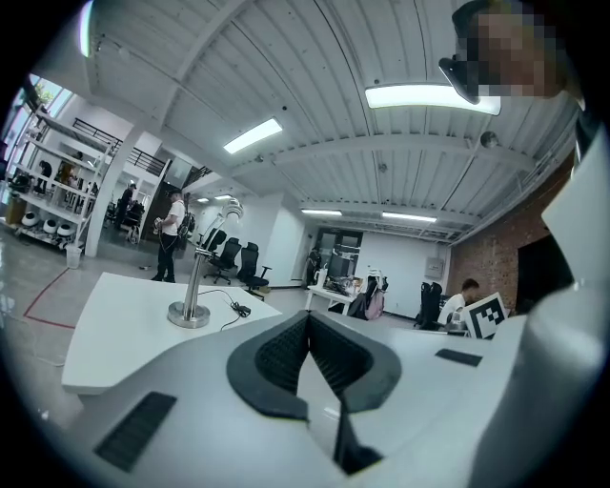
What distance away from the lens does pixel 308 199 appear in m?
4.32

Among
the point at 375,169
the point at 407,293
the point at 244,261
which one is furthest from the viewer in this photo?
the point at 407,293

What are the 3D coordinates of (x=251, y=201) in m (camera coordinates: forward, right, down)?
(4.584, -1.864, -1.337)

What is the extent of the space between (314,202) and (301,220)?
83.3cm

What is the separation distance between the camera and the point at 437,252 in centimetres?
366.0

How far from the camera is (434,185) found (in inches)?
82.11

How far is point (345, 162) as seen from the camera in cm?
237.6

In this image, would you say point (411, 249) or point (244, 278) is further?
point (411, 249)

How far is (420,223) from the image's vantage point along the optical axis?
3406 mm

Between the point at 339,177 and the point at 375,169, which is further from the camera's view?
the point at 339,177

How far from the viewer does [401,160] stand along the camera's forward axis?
1.90m

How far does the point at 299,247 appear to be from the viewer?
498.2 centimetres

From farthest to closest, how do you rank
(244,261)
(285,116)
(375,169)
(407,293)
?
(407,293)
(244,261)
(375,169)
(285,116)

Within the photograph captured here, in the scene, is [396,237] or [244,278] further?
[396,237]

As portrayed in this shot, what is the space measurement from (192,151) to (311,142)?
8.954ft

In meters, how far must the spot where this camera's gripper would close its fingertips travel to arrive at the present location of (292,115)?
2.37

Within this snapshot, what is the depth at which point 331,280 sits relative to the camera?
204.5cm

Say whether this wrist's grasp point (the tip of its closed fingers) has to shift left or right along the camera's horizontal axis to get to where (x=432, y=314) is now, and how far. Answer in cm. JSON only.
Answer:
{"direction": "right", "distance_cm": 186.0}

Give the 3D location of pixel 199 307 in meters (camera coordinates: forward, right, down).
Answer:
(0.449, -0.411, 0.256)

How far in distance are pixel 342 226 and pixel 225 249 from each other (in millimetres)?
3772

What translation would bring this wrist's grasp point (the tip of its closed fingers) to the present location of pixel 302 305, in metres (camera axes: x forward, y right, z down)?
(3.320, -0.101, 1.574)

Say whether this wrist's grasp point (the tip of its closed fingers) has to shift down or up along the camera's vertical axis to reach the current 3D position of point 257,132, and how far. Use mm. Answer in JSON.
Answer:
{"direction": "up", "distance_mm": 1472}

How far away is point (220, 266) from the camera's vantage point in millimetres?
3138

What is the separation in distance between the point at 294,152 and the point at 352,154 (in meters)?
0.98

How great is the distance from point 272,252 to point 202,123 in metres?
3.36

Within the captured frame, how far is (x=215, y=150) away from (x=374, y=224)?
16.162ft

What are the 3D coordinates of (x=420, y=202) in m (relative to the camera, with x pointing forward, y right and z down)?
(2.732, 2.633, -0.888)
